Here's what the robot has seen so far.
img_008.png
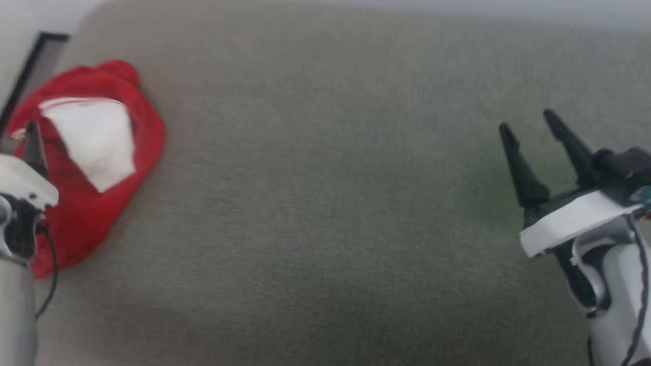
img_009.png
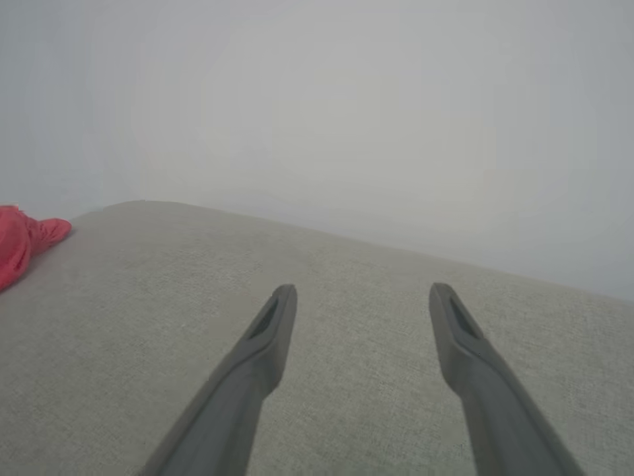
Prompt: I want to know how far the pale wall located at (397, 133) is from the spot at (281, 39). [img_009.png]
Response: 202 mm or so.

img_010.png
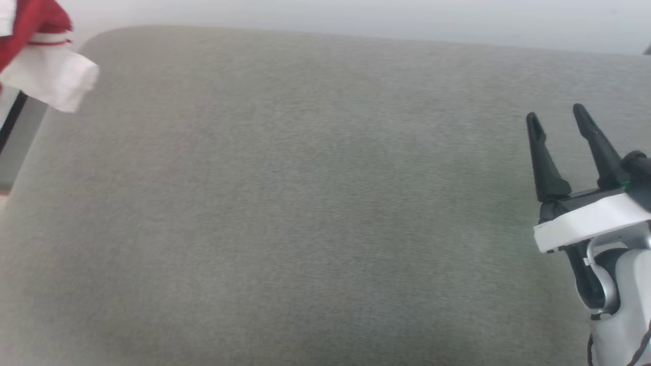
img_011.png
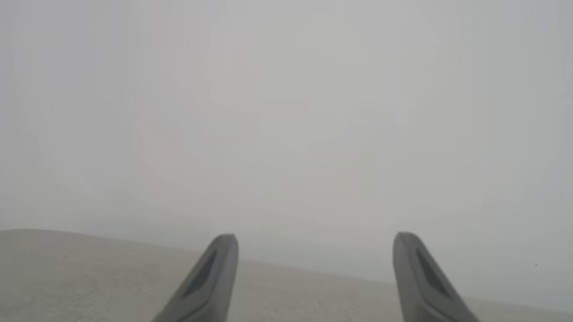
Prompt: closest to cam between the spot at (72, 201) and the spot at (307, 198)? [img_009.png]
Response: It looks like the spot at (307, 198) is nearer.

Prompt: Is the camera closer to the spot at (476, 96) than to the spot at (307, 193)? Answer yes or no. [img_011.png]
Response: Yes.

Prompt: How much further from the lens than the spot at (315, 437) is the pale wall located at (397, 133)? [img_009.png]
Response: The pale wall located at (397, 133) sits 244 mm further back.

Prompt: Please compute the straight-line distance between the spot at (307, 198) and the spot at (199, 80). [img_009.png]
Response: approx 258 mm

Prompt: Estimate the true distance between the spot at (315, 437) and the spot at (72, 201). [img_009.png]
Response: They're about 1018 mm apart.

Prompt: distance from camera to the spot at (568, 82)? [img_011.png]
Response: 383 mm, roughly.

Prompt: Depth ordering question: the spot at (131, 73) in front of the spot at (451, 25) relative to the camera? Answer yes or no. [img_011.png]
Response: No.

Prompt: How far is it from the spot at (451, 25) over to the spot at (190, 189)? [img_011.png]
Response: I'd say 413 mm.

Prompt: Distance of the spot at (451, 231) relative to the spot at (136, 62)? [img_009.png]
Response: roughly 612 mm

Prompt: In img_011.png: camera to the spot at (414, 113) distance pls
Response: I'd estimate 445 mm.

